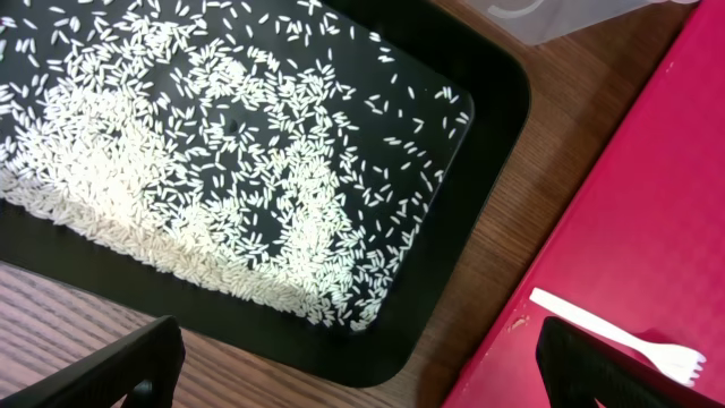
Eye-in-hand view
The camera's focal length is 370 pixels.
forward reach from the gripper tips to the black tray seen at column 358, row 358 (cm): 7.7
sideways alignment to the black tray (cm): left 0.2
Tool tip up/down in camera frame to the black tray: down
